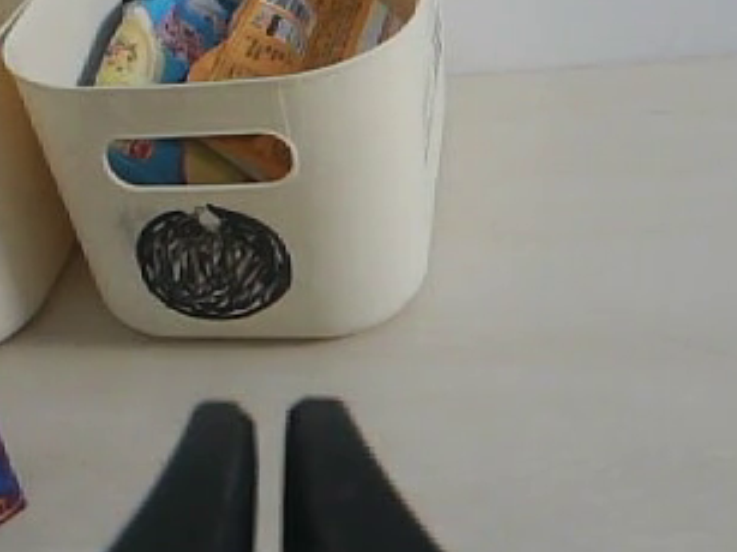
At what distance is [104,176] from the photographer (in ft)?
1.566

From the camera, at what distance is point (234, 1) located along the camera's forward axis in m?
0.643

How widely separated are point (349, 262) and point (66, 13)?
7.11 inches

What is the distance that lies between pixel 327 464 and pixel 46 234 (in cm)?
48.1

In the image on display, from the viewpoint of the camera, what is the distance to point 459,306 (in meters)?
0.541

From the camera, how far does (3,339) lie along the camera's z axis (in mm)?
559

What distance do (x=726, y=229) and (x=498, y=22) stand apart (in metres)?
0.190

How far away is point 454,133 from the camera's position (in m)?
0.656

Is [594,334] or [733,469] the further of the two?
[594,334]

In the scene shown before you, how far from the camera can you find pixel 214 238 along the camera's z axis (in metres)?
0.492

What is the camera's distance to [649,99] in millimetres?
658

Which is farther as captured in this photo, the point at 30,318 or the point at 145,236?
the point at 30,318

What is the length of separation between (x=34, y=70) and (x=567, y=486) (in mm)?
275

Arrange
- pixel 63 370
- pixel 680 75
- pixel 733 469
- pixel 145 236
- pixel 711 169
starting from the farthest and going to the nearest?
pixel 680 75 → pixel 711 169 → pixel 63 370 → pixel 145 236 → pixel 733 469

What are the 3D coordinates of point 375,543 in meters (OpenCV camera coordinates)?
(0.000, 0.020, 0.090)

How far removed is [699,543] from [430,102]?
218 millimetres

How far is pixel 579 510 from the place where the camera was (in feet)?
1.464

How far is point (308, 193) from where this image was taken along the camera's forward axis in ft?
1.546

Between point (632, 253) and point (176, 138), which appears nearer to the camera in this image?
point (176, 138)

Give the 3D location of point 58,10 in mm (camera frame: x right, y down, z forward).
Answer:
(-143, -123, 532)

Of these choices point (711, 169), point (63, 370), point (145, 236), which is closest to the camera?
point (145, 236)

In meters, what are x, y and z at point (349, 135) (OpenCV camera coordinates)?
(-0.007, -0.055, 0.458)

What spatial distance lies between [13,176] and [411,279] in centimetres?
18.4
